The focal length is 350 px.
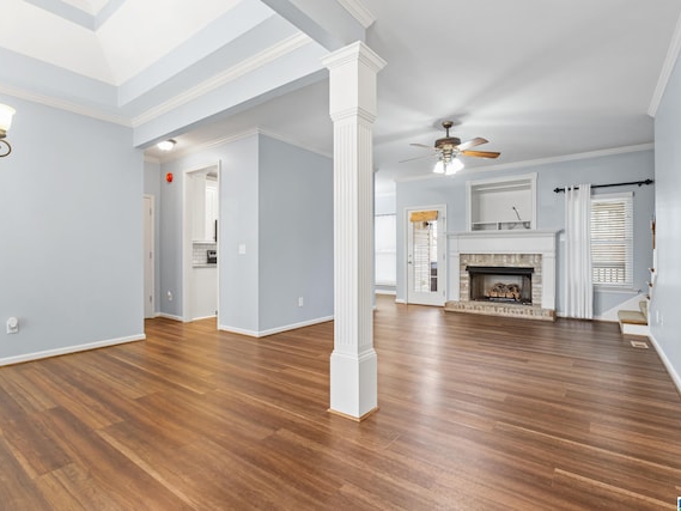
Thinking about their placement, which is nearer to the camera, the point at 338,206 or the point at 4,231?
the point at 338,206

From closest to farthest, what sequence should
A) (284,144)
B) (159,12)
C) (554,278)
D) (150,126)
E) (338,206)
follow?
(338,206) < (159,12) < (150,126) < (284,144) < (554,278)

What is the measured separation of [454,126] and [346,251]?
3.04 m

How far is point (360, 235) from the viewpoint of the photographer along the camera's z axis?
240cm

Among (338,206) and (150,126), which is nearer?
(338,206)

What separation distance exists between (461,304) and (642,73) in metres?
4.34

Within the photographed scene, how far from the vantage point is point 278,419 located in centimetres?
232

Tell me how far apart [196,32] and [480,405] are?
3.73 m

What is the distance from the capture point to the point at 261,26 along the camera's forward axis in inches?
103

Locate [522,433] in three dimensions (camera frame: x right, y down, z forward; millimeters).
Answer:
(1097, 1078, 2172)

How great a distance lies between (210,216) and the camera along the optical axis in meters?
6.24

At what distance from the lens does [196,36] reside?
9.86ft

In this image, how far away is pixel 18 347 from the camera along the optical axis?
350 cm

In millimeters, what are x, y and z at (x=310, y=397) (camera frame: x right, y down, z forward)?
(-228, 1079, 2680)

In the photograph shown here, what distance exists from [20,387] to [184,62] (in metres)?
3.10

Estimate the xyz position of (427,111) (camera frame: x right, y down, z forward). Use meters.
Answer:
(1.01, -1.66, 4.13)

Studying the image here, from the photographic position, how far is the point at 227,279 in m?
4.96

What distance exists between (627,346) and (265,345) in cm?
423

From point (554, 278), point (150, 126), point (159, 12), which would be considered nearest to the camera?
point (159, 12)

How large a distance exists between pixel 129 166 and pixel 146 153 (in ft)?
4.81

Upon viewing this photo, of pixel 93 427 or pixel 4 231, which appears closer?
pixel 93 427

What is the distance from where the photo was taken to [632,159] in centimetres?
564

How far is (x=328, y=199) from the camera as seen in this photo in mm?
5786
